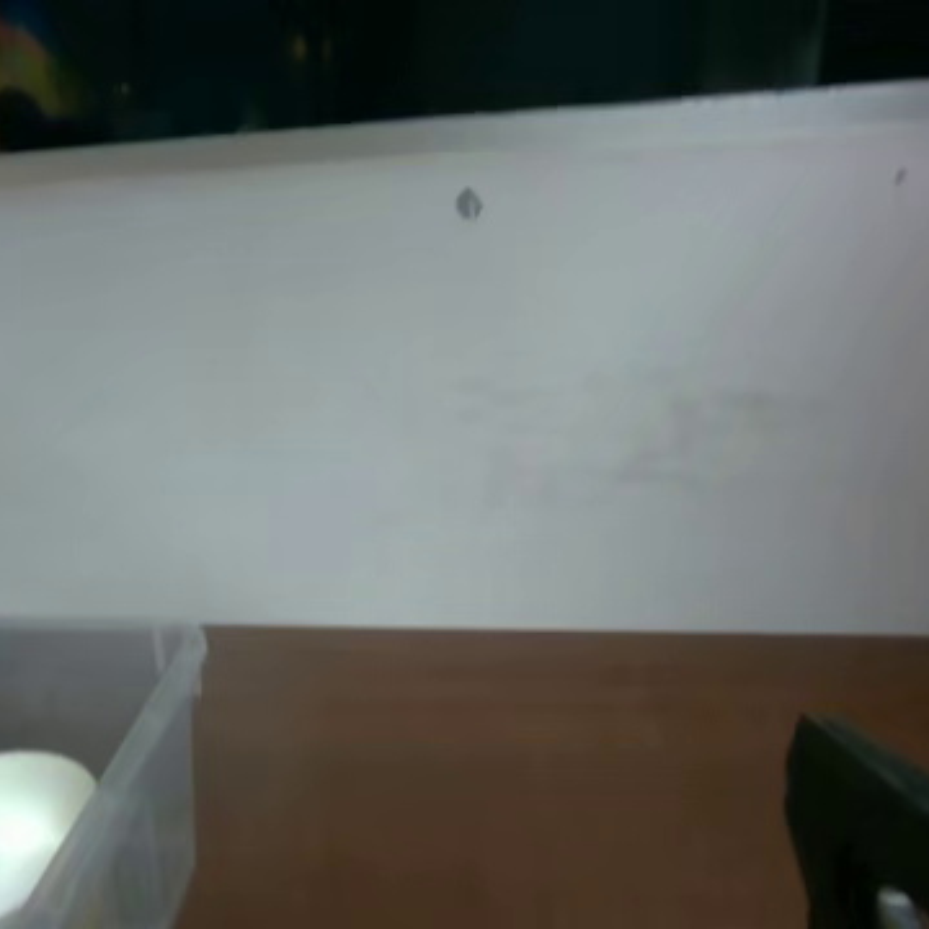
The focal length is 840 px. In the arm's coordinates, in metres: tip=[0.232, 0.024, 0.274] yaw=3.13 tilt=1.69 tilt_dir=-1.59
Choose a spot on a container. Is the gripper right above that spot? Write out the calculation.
Container: pixel (78, 692)
Spot straight below the gripper: below the image
Offset right in the image: about -0.158 m
Offset up in the image: about 0.312 m
Image right, in the arm's axes = (cos(yaw), sin(yaw)) = (cos(3.13), sin(3.13)) = (-1.000, 0.012)
Image up, in the arm's axes = (-sin(yaw), cos(yaw)) = (-0.012, -1.000)
Move = offset right * image right + offset up * image up = -0.158 * (-1.000, 0.012) + 0.312 * (-0.012, -1.000) = (0.154, -0.314) m
New position = tip + move = (0.232, 0.024) + (0.154, -0.314) = (0.386, -0.290) m
Length of the move = sqrt(0.154^2 + (-0.314)^2) = 0.350 m
Lined up (within 0.02 m)? 0.350 >= 0.02, so no
